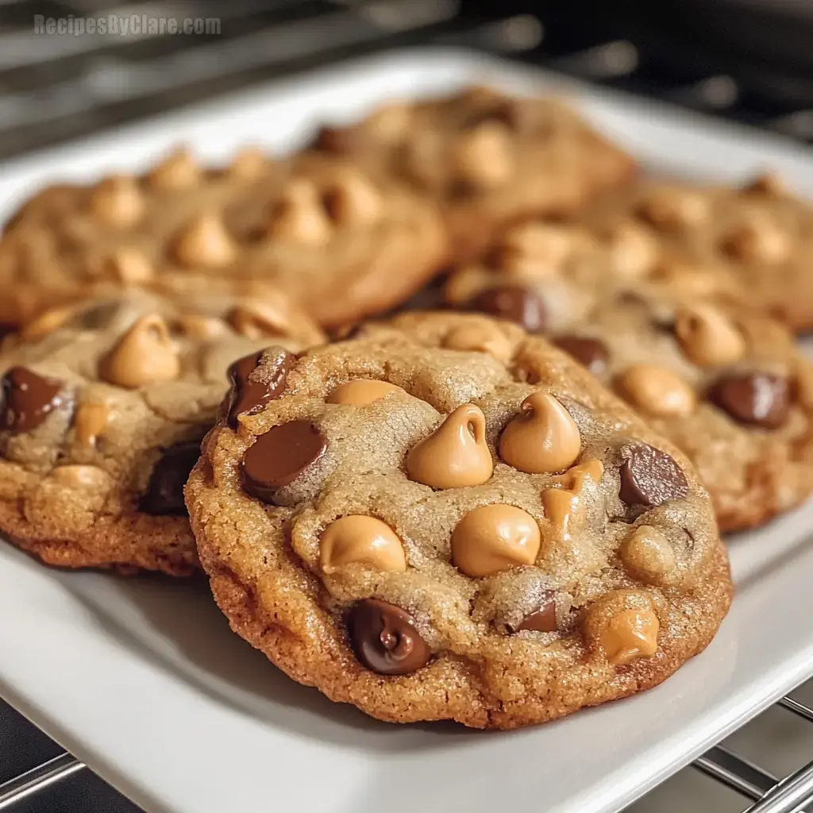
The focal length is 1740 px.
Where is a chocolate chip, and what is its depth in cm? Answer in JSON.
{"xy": [280, 458], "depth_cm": 23.0}
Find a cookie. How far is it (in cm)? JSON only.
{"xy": [459, 529], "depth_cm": 22.4}
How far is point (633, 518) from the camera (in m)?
0.233
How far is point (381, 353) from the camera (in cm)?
24.8
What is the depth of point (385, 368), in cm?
24.5
